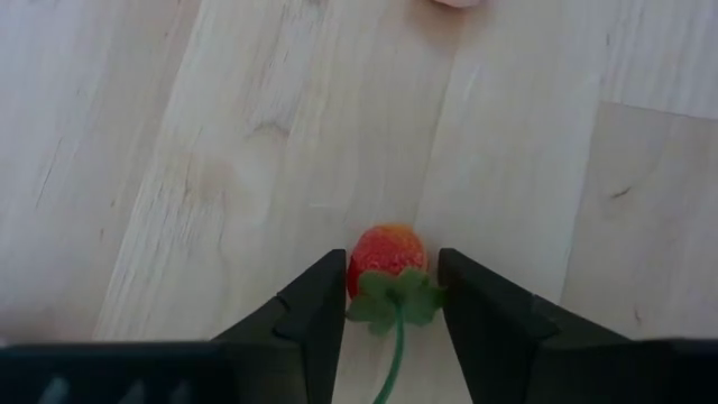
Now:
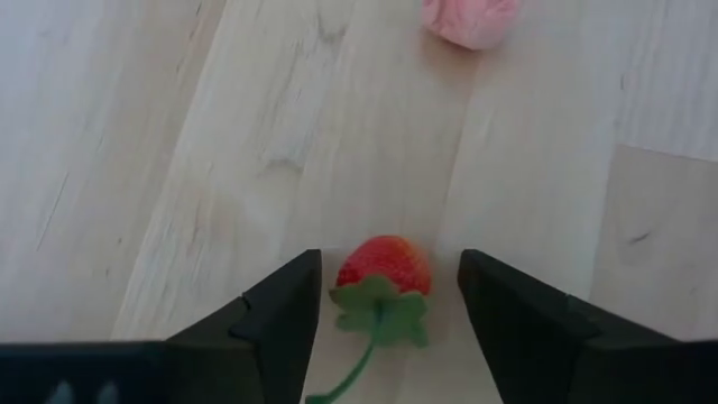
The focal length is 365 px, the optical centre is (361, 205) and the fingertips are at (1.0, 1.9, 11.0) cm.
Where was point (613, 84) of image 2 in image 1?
[598, 41]
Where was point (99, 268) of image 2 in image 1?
[93, 230]
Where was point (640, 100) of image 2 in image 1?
[625, 56]
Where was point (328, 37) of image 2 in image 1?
out of view
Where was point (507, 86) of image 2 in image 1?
[492, 45]
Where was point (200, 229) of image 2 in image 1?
[190, 191]
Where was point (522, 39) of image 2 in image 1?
out of view
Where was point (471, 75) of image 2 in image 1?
[457, 34]
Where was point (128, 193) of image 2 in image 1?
[120, 158]
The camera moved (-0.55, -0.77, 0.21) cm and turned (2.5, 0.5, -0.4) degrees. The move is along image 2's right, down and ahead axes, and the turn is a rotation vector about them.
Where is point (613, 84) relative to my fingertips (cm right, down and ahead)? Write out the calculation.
Same point in image 1: (598, 41)
Lens distortion: small
Without the rotation = (598, 41) rotated by (-2.5, -0.5, 0.4) degrees = (590, 62)
Parallax in x = 590 - 613 = -23 px
Pixels from centre = 590 - 361 = 229 px
Depth = (focal length × move right - pixels from centre × move ahead) / parallax = (365 × (-0.55) - 229 × 0.21) / (-23) = (-200.75 - 48.09) / (-23) = -248.84 / (-23) = 10.8 cm
Right of the camera = (x - centre x) × depth / focal length = (613 - 361) × 10.8 / 365 = 7.5 cm
Down from the camera = (y - centre y) × depth / focal length = (84 - 205) × 10.8 / 365 = -3.6 cm
From the fingertips = (right, down, depth) - fingertips = (7.5, -3.6, 10.8) - (1.0, 1.9, 11.0) = (6.5, -5.5, -0.2) cm
Between the fingers? no
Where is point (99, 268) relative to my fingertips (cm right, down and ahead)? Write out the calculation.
Same point in image 1: (93, 230)
Lens distortion: small
Without the rotation = (93, 230) rotated by (-2.5, -0.5, 0.4) degrees = (87, 244)
Parallax in y = 244 - 268 = -24 px
Pixels from centre = 244 - 205 = 39 px
Depth = (focal length × move down - pixels from centre × move ahead) / parallax = (365 × (-0.77) - 39 × 0.21) / (-24) = (-281.05 - 8.19) / (-24) = -289.24 / (-24) = 12.1 cm
Right of the camera ≈ -8.9 cm
Down from the camera ≈ 2.1 cm
From the fingertips = (right, down, depth) - fingertips = (-8.9, 2.1, 12.1) - (1.0, 1.9, 11.0) = (-9.9, 0.2, 1.1) cm
Between the fingers? no
